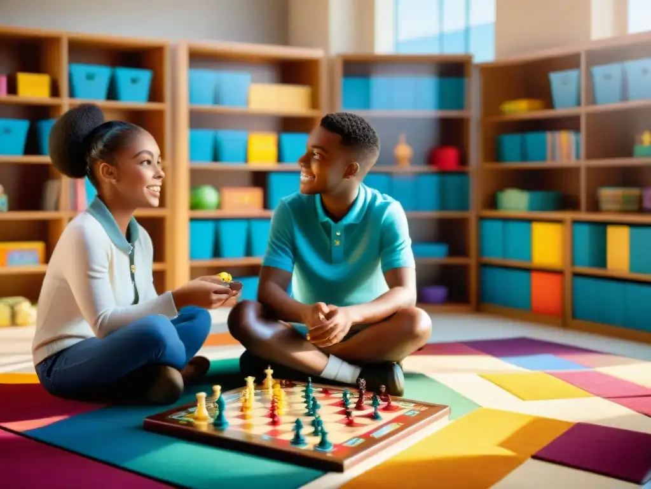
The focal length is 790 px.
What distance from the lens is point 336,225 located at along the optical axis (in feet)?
9.20

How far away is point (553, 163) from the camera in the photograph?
454cm

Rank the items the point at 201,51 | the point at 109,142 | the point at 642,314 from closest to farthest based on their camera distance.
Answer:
the point at 109,142
the point at 642,314
the point at 201,51

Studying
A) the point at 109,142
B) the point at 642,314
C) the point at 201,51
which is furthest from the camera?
the point at 201,51

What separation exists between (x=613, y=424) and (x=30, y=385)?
79.0 inches

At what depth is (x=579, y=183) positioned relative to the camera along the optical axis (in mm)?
4750

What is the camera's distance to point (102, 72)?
4555 mm

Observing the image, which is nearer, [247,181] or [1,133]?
[1,133]

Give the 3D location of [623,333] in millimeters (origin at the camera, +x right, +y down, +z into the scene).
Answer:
(1528, 455, 4051)

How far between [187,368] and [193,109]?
2386 millimetres

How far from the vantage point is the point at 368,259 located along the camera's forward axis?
2.80m

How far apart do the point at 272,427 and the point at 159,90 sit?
3079 mm

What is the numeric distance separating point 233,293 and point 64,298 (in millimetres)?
557

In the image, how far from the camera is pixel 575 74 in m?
4.44

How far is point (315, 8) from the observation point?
5441 mm

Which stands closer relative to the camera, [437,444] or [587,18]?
[437,444]

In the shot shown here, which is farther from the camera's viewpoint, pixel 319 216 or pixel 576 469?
pixel 319 216

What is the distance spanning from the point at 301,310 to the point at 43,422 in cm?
86

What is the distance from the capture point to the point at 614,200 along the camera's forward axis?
4.23 m

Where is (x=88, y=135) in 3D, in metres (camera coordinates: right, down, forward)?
(-0.77, -0.35, 2.55)

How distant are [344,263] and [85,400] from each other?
99 centimetres

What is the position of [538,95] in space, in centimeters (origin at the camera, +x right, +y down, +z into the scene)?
(134, -94, 498)

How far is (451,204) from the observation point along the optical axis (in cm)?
500
